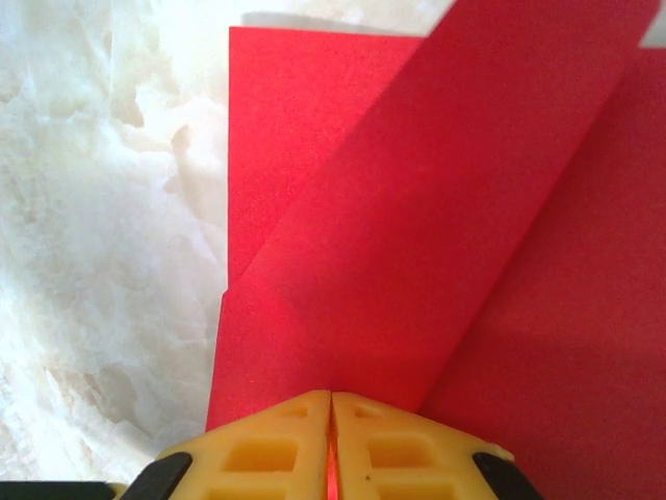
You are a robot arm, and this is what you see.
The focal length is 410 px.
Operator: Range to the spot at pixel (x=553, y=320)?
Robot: 60 mm
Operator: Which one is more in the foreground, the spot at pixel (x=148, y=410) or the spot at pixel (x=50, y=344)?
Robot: The spot at pixel (x=148, y=410)
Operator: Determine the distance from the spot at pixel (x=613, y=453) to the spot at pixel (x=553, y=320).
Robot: 23 mm
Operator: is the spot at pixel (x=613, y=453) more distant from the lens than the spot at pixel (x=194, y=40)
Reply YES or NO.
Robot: NO
